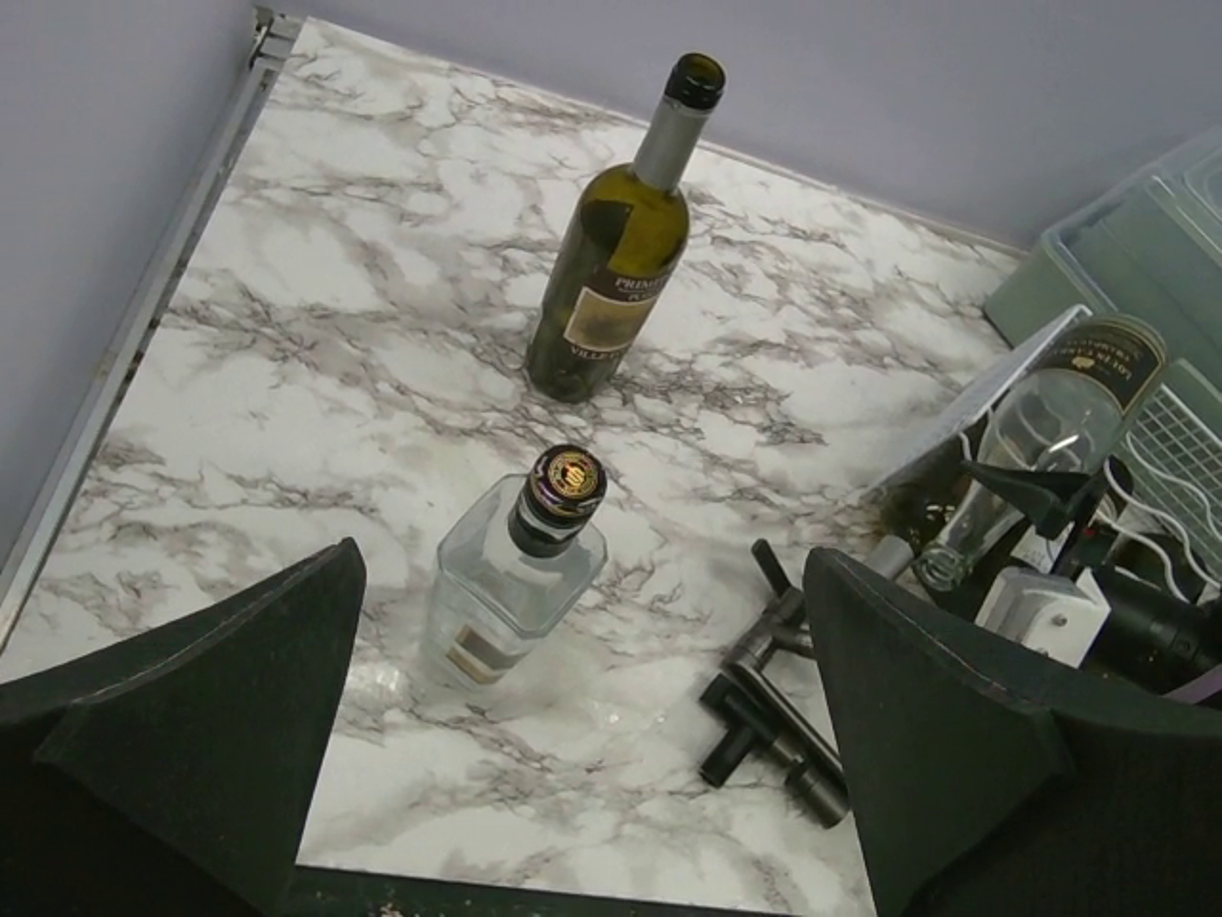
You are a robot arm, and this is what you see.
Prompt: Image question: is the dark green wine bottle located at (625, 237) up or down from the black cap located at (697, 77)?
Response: Down.

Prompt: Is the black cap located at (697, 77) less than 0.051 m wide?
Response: Yes.

